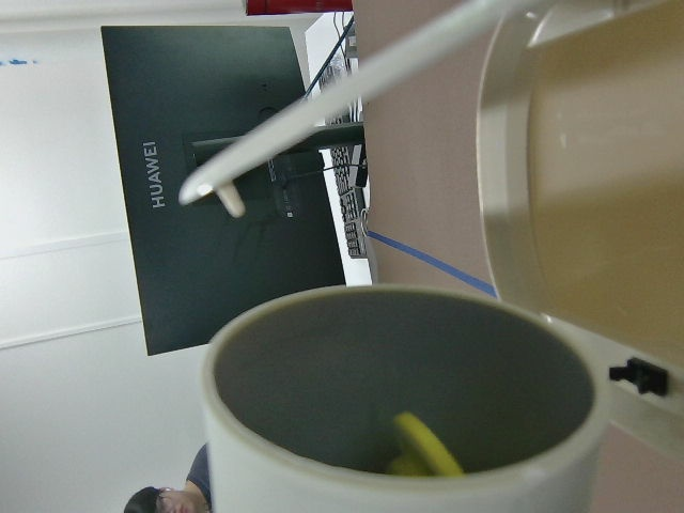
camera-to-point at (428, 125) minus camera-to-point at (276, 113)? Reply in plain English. I'd say -32.8 centimeters.
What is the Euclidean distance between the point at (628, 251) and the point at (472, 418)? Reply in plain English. My estimate is 10.0 centimeters.
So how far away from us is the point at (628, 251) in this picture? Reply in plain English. I'd estimate 18.8 centimeters.
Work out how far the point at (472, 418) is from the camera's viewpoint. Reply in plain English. I'd say 13.6 centimeters.
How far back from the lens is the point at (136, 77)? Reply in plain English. About 78.0 centimeters.
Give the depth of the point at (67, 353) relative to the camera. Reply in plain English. 239.8 centimeters.
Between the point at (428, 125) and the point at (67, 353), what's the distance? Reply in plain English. Looks like 244.6 centimeters.
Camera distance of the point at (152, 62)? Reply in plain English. About 79.5 centimeters from the camera.
